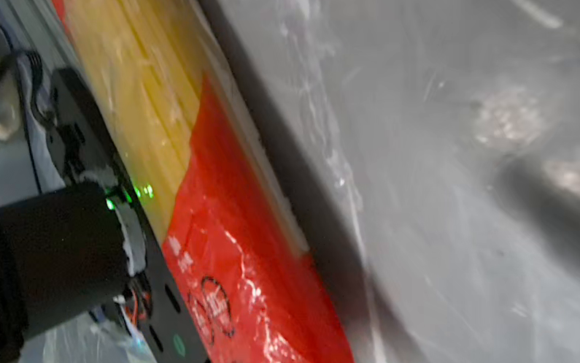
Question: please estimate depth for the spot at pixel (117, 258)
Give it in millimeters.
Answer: 251

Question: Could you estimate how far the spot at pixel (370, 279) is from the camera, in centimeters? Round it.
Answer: 16

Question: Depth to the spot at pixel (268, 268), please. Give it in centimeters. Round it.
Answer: 16

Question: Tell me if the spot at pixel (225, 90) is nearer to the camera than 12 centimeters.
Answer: no

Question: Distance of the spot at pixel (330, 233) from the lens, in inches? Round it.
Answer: 7

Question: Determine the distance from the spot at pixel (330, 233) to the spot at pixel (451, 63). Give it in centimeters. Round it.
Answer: 7

